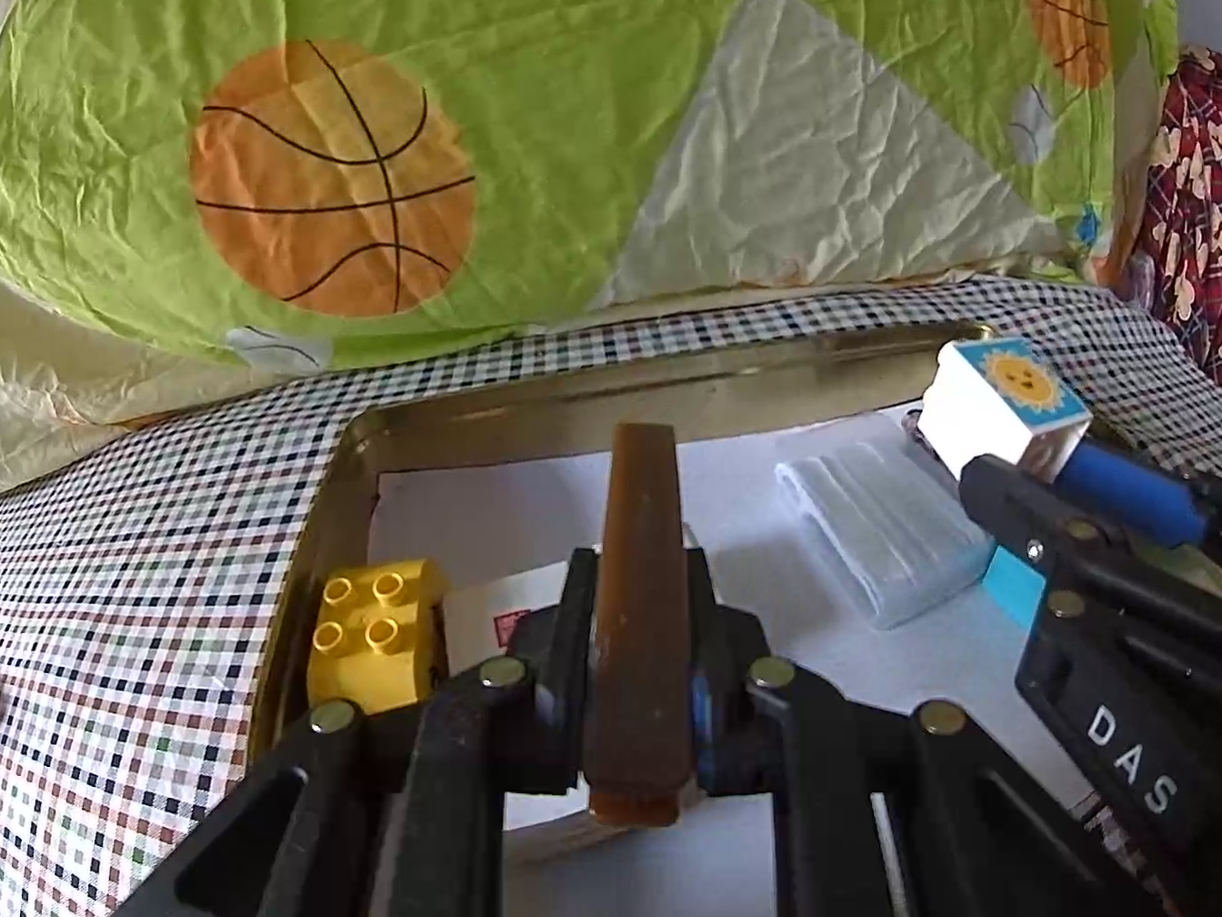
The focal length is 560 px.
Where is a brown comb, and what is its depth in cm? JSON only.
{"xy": [636, 720], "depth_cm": 7.2}
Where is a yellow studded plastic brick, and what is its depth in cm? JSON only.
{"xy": [378, 655], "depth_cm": 11.9}
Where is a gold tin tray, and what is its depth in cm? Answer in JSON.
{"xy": [827, 376], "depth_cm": 23.1}
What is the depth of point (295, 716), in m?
0.108
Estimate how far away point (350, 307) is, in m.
0.270
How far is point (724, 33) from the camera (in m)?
0.239
